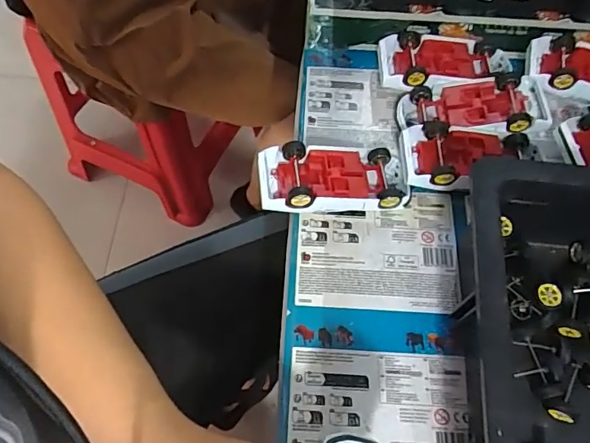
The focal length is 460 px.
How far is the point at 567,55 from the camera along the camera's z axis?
0.46 meters

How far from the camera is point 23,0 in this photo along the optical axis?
2.306 feet

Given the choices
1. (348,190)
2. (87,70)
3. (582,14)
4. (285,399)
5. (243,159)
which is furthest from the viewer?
(243,159)

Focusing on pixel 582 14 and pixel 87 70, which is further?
pixel 87 70

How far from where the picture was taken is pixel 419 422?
0.33 m

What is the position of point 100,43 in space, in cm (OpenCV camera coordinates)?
(-28.6, -26.1, 68.0)

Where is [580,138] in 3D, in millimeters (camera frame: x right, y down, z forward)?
(260, -75, 422)

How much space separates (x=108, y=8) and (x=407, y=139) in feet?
1.64

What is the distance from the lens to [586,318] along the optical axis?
13.53 inches

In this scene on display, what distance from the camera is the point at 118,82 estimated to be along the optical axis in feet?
2.43

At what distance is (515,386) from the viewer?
330 mm

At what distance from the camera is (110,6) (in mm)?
656

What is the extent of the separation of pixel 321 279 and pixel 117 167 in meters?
0.84

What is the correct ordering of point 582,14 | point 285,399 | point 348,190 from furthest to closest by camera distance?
point 582,14
point 348,190
point 285,399

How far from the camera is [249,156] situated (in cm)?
116.2

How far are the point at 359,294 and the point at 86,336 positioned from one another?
0.20 meters

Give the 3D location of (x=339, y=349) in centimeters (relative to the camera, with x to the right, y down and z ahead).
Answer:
(3.4, 9.8, 35.4)

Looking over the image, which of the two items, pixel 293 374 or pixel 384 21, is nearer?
pixel 293 374

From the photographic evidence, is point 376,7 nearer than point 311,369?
No

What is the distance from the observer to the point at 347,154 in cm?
39.8

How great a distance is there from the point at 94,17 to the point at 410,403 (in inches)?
25.52

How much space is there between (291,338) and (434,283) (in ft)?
0.41

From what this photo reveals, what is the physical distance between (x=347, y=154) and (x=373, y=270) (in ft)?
0.33
